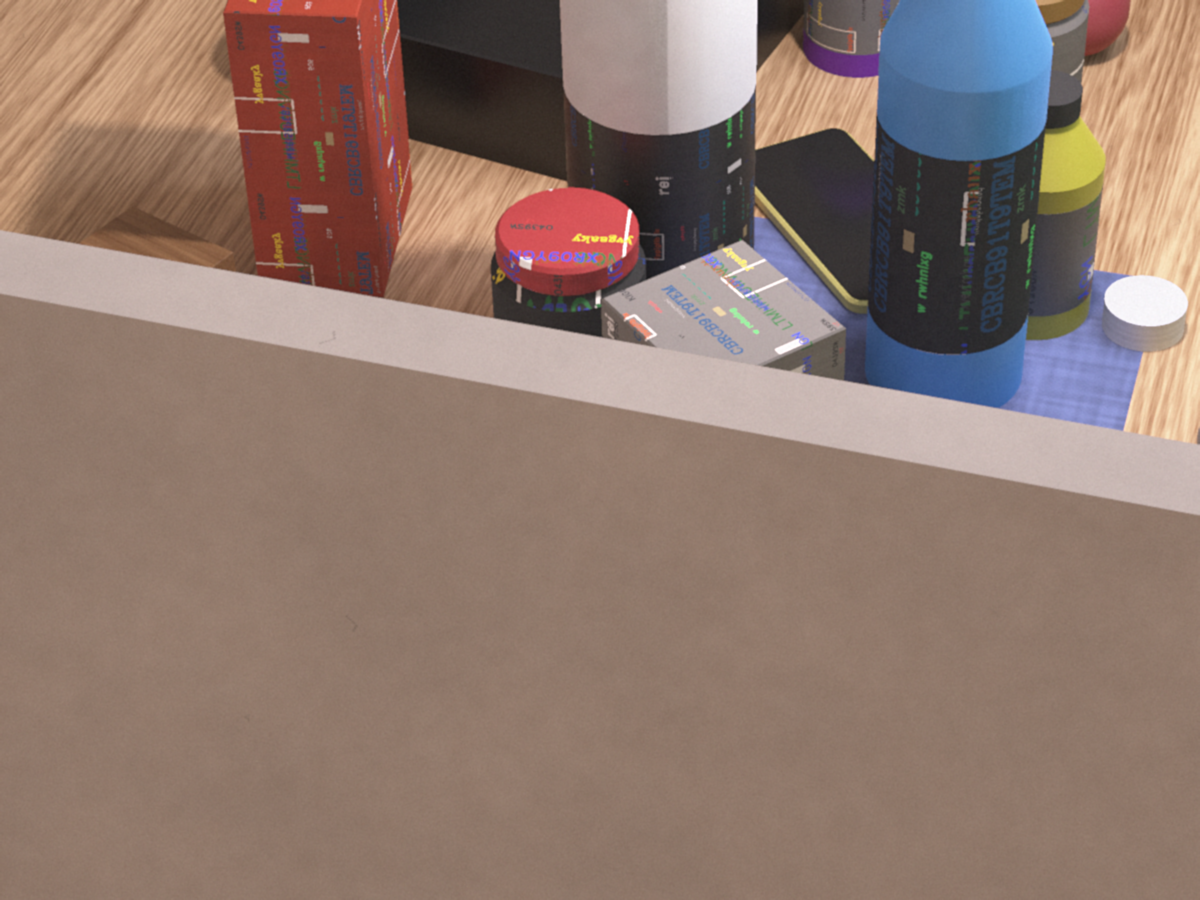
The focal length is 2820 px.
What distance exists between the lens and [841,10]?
1537 millimetres

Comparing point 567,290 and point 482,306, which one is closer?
point 567,290

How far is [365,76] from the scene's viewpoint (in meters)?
1.344

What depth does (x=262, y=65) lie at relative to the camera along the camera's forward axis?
52.66 inches

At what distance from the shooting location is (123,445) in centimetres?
60.3

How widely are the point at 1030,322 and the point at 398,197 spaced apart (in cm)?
33.0

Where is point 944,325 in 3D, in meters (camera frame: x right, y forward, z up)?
(0.159, 1.303, 0.058)

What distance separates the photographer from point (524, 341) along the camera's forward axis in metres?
0.568

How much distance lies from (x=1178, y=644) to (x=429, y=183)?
38.94 inches

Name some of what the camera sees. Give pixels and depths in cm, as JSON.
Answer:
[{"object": "cap", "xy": [1144, 313], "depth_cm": 137.2}]

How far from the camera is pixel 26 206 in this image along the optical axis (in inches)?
58.71

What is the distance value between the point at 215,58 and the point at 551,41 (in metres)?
0.190

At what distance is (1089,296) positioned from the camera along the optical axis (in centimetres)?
138.9

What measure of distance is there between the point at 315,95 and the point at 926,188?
0.300 m

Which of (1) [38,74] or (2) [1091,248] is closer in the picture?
(2) [1091,248]

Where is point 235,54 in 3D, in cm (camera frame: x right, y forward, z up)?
(-17.3, 133.5, 18.7)

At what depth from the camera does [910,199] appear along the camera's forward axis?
1.266m

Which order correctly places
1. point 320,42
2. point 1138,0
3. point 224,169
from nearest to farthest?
point 320,42 < point 224,169 < point 1138,0
